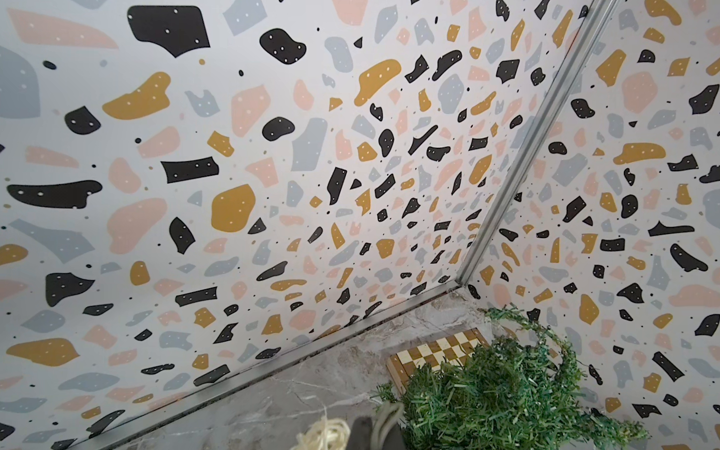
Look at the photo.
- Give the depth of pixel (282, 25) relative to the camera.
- 34.1 centimeters, roughly.
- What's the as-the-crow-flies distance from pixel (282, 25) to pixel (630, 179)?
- Close to 62.4 centimeters.
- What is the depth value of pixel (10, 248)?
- The camera is 30.8 centimeters from pixel (10, 248).
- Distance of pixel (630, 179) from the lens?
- It's about 58.3 centimeters away.
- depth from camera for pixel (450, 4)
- Around 43.4 centimeters.
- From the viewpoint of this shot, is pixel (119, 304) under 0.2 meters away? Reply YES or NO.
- NO.
